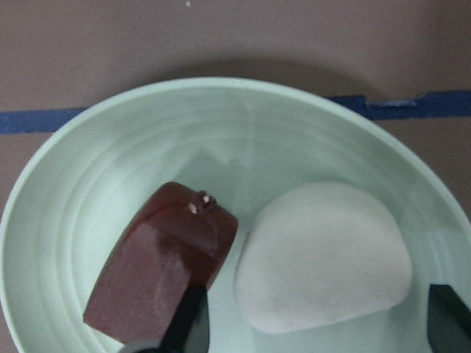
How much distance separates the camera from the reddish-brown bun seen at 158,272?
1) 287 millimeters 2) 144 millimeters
2
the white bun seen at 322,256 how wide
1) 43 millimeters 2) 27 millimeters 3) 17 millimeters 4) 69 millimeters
4
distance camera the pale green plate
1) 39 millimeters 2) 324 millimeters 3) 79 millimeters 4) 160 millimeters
4
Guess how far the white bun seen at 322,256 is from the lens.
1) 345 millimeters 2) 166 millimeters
2
